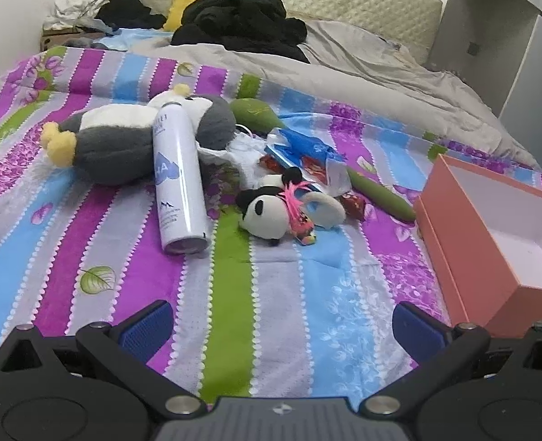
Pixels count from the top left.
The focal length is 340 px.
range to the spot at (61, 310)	29 cm.
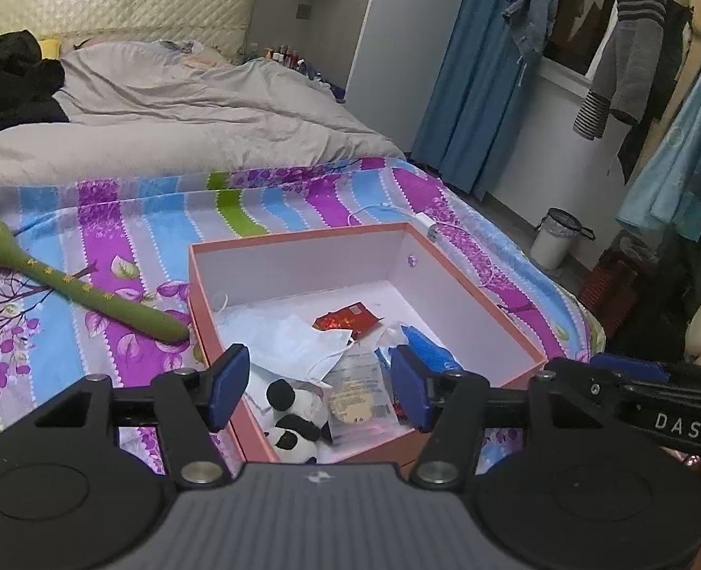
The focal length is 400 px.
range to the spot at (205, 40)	157 cm.
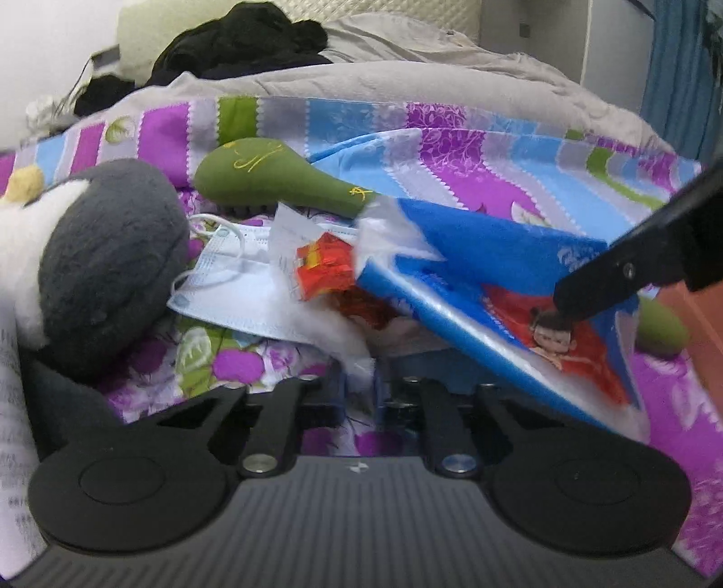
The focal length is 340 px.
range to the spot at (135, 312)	14 cm.
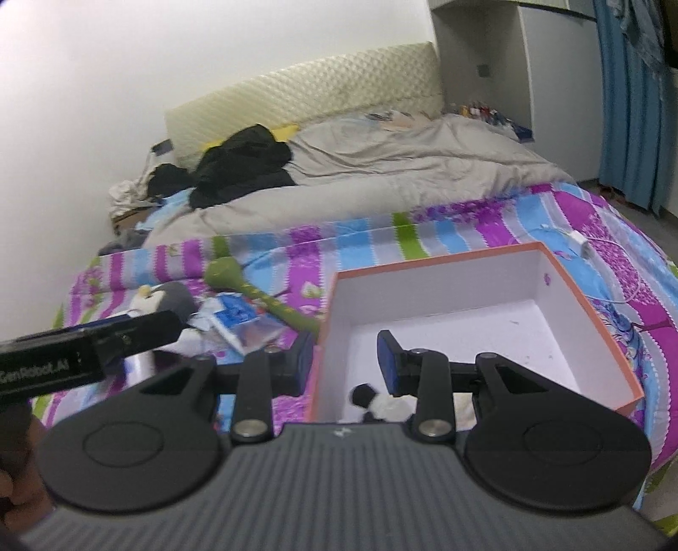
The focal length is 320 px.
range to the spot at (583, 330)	30 cm.
